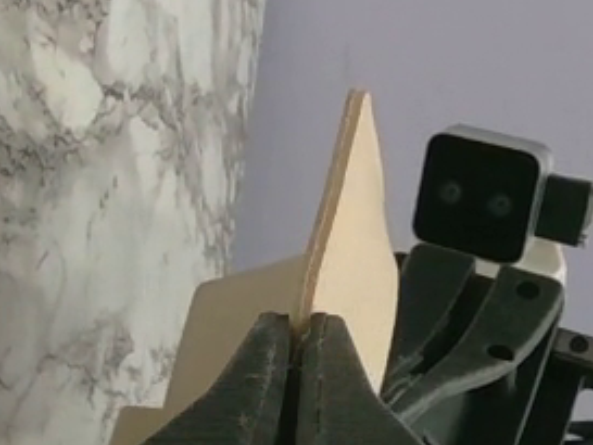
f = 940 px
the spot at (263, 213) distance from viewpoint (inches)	31.5
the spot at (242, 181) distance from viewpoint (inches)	31.6
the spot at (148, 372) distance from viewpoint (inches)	19.8
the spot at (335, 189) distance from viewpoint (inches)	6.0
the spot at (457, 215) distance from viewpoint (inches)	13.0
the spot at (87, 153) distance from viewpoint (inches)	14.1
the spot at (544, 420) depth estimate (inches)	11.2
